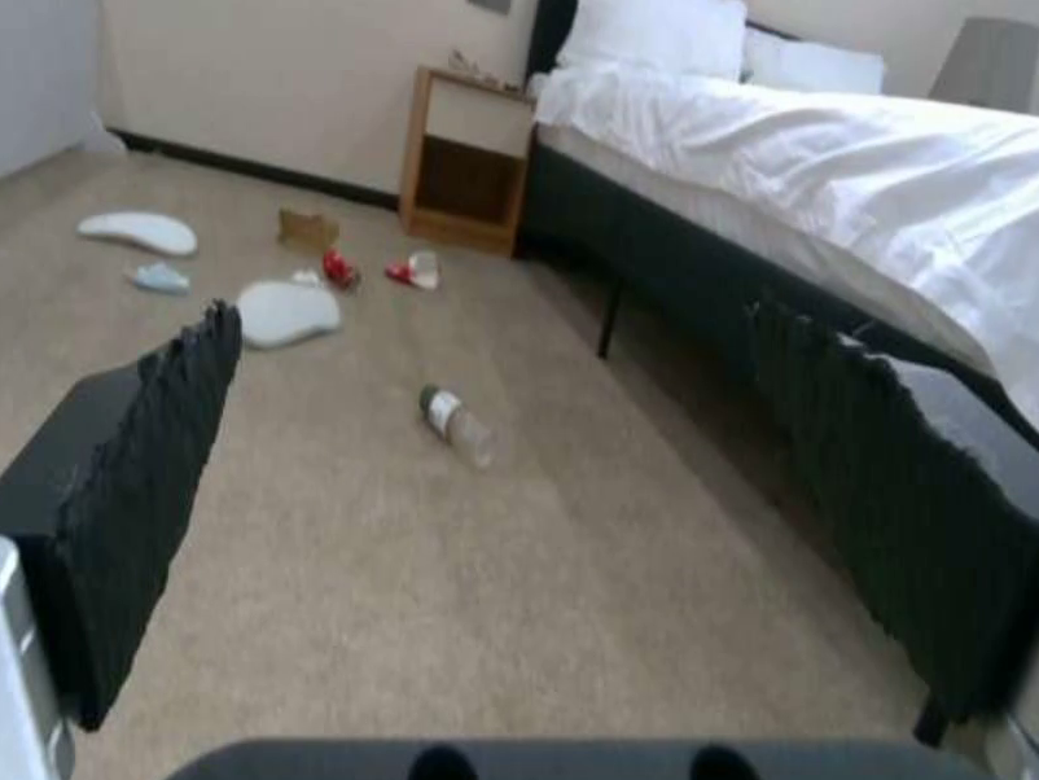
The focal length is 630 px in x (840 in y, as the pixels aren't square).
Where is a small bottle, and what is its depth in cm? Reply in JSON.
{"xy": [442, 404], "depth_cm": 111.0}
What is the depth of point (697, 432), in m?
1.417
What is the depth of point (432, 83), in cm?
219.1
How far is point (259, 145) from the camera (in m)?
2.449
